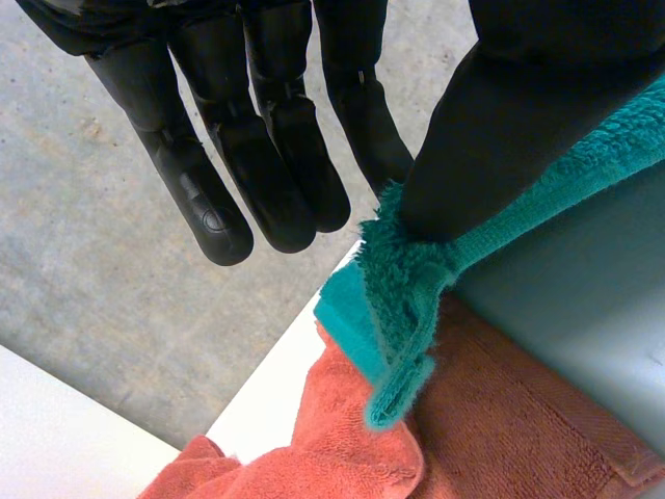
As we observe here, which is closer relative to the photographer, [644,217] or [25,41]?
[644,217]

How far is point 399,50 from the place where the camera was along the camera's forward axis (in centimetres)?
67.0

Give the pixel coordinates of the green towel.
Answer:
[400,282]

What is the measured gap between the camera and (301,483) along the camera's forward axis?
230 millimetres

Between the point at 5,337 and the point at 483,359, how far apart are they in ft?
2.153

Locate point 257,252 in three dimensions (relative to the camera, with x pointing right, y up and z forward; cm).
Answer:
(-12.2, 0.1, 65.1)

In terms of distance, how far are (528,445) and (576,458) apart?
23mm

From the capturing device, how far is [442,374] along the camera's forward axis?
10.45 inches

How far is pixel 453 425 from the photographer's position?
9.00 inches

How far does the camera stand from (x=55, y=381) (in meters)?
0.586

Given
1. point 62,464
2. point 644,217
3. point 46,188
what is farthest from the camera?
point 46,188

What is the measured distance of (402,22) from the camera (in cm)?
66.5

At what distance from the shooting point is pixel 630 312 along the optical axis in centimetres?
19.7

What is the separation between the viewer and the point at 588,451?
16.4cm

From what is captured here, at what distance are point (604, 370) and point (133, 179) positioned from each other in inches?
24.02

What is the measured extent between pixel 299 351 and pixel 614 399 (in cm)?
41.1

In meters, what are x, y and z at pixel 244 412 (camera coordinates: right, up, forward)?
(-0.124, -0.222, 0.568)

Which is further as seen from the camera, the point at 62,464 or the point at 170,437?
the point at 170,437
